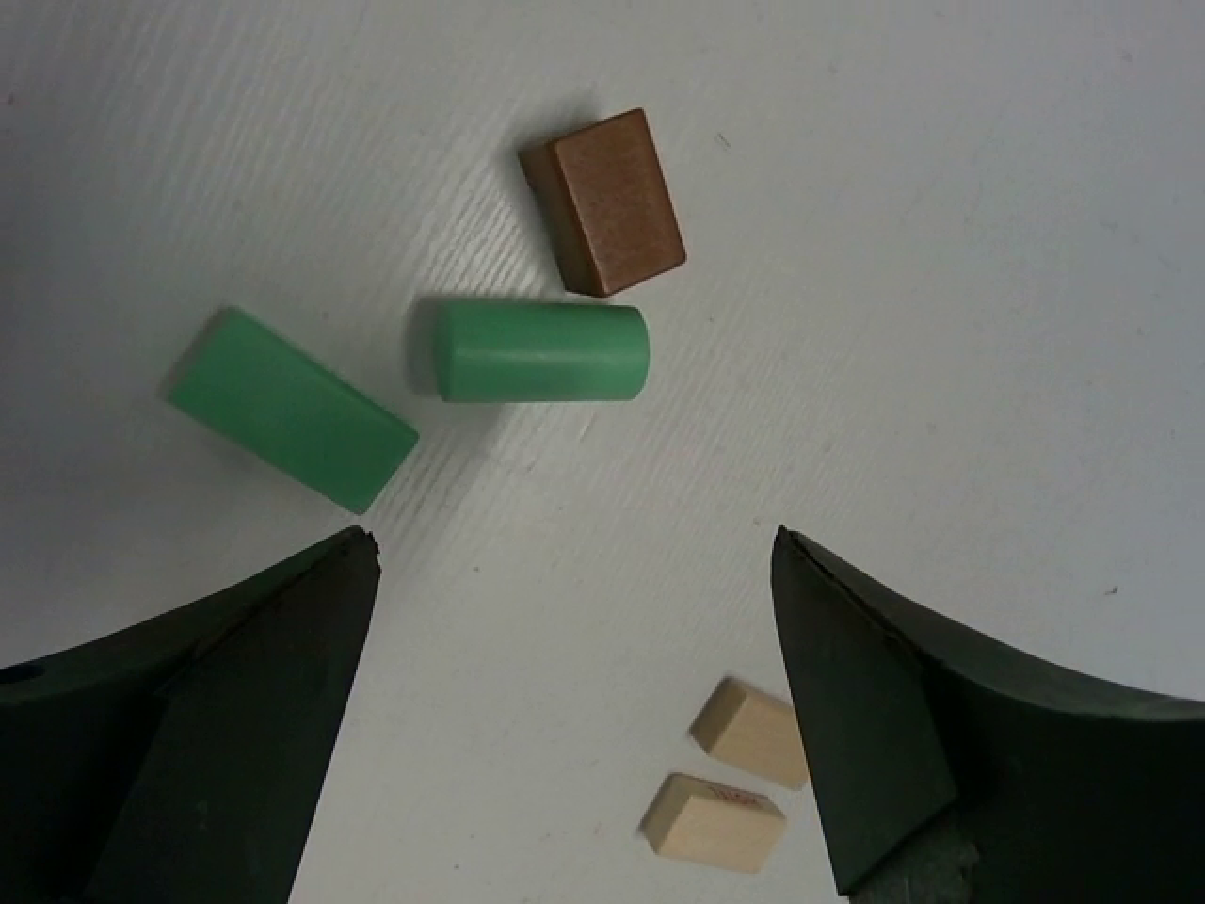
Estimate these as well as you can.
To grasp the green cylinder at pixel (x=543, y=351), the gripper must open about 29 millimetres.
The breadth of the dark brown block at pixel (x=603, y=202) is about 37 millimetres.
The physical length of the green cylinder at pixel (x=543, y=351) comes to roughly 63 millimetres.
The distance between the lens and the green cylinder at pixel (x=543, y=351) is 209 millimetres.
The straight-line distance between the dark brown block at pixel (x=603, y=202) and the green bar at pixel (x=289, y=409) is 103 millimetres.
